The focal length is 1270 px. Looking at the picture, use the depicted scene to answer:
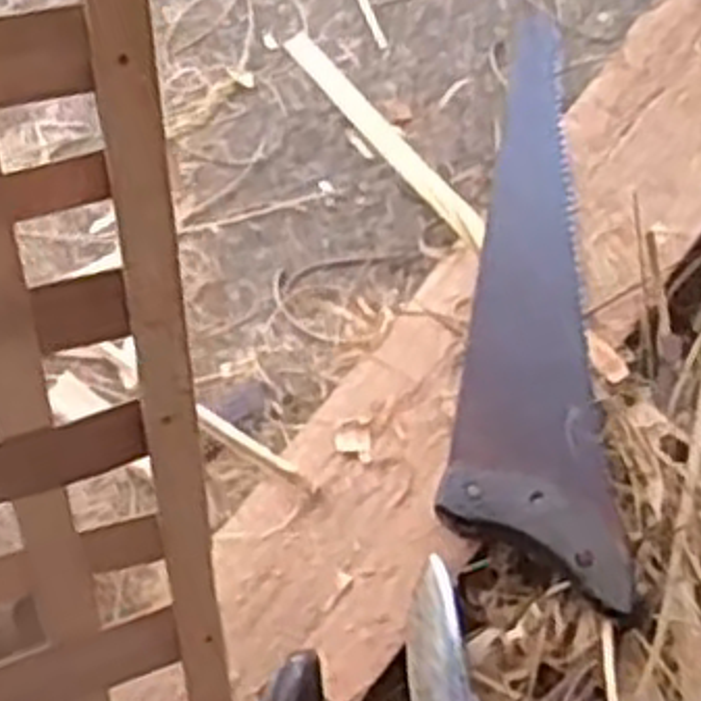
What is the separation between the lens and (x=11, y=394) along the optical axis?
42.5cm

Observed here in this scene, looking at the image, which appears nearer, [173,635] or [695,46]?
[173,635]

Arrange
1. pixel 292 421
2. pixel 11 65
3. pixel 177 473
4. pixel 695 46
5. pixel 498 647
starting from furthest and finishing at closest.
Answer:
pixel 695 46
pixel 292 421
pixel 498 647
pixel 177 473
pixel 11 65

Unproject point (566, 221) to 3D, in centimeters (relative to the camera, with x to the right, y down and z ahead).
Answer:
(14.1, -8.4, 84.2)

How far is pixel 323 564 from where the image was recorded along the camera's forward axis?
726mm

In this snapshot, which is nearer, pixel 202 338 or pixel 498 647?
pixel 498 647

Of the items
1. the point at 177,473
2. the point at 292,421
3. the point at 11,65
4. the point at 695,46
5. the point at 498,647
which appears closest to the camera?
the point at 11,65

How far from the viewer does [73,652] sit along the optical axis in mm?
480

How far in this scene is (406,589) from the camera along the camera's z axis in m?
0.72

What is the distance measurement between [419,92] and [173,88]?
0.18 m

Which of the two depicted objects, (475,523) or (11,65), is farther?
(475,523)

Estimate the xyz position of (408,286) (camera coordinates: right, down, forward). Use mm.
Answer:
(40, -44, 877)

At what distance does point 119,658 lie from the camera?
49.0cm

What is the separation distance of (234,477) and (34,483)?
36.9 centimetres

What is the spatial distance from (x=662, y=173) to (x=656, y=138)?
0.03m

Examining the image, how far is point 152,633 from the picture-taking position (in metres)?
0.49

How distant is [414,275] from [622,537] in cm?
24.4

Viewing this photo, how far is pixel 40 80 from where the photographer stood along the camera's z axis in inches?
15.32

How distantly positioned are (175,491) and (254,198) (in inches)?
19.07

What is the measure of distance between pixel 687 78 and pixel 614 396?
10.06 inches

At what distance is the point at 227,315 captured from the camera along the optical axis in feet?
2.87

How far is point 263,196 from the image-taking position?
92.2cm

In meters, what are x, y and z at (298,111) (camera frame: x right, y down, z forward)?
(-0.039, -0.178, 0.959)
